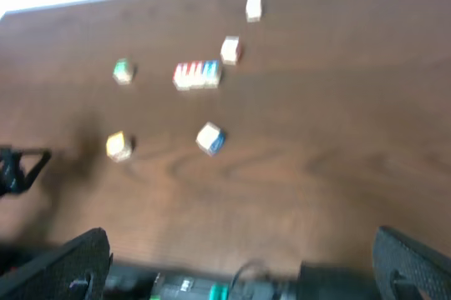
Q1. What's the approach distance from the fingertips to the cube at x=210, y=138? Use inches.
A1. ~13.8in

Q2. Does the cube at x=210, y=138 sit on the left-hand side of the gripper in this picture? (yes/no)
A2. Yes

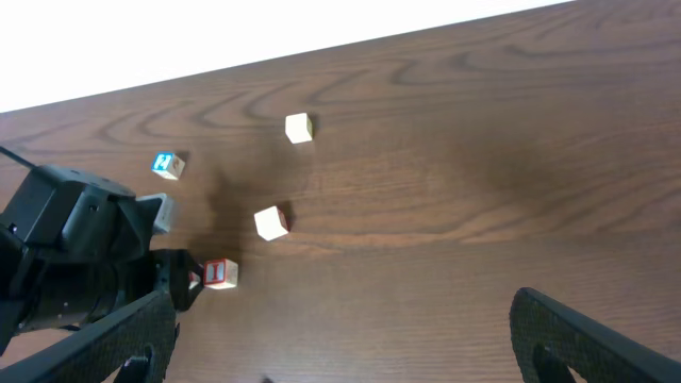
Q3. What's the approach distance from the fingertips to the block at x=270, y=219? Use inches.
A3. ~12.1in

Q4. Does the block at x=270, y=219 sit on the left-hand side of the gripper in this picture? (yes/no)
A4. Yes

